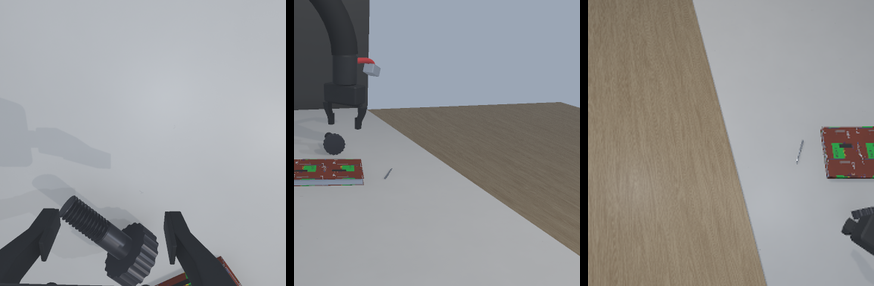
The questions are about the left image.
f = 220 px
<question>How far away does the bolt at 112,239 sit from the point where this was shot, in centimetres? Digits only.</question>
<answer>17.3</answer>
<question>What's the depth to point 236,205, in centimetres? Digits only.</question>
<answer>20.6</answer>
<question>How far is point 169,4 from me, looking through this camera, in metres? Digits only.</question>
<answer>0.143</answer>
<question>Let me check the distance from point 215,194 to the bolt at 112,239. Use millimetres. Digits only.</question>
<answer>96</answer>
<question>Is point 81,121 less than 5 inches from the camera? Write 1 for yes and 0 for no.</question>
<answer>0</answer>
